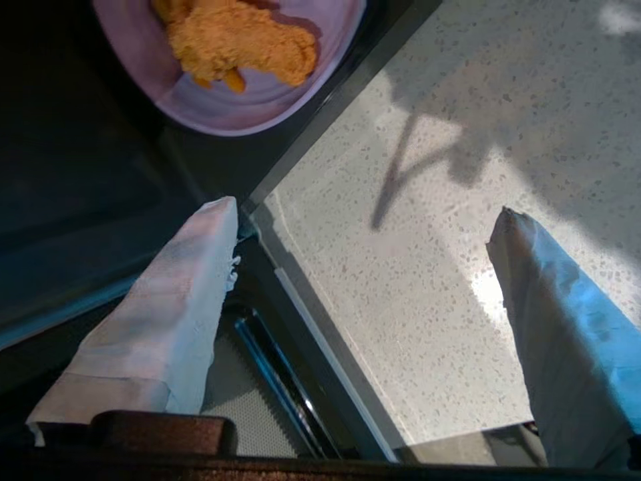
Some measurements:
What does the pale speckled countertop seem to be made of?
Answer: Stone or a stone-like composite
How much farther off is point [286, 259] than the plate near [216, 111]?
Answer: about 9.7 cm
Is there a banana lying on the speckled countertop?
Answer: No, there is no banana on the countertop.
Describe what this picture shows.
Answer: A gripper with two tape-wrapped fingers is held above a pale speckled countertop and a dark appliance, with a purplish dish of orange-brown, fried-looking food near the top.
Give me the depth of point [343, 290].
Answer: about 32.8 cm
